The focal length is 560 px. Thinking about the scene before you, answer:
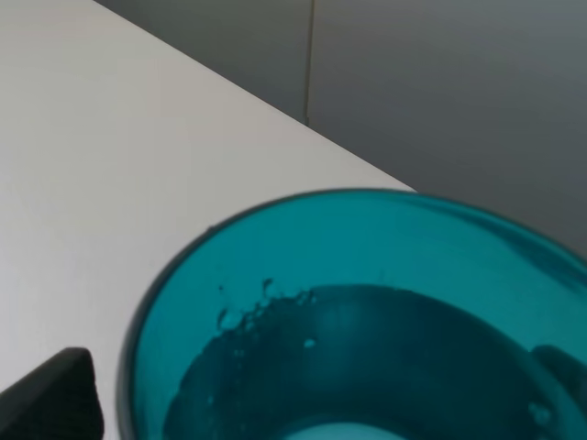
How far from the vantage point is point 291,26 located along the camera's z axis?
432mm

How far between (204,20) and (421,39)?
0.217 meters

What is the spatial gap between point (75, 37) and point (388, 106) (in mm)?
224

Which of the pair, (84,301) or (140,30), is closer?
(84,301)

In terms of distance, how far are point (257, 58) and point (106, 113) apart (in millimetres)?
193

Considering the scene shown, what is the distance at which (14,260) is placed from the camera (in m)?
0.229

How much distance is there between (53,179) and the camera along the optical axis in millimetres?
269

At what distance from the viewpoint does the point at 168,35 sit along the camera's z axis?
544 mm

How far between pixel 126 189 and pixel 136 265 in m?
0.052

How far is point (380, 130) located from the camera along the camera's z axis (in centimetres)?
42.8

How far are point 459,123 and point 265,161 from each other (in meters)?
0.161

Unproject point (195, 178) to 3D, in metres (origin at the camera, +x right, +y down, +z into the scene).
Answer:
(-0.049, -0.021, 0.275)

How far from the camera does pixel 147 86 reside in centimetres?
34.0

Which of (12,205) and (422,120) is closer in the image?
(12,205)

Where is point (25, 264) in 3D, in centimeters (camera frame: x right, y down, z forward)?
(-10.9, 1.7, 22.7)

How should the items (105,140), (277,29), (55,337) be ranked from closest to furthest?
(55,337), (105,140), (277,29)

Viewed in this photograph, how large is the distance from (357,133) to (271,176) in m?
0.184

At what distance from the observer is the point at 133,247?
9.34 inches

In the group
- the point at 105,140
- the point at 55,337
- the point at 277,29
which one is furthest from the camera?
the point at 277,29

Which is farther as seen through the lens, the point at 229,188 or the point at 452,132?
the point at 452,132

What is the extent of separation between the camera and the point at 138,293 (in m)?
0.218

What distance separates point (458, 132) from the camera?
0.384m

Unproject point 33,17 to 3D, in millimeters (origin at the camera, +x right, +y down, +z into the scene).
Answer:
(-190, -148, 409)
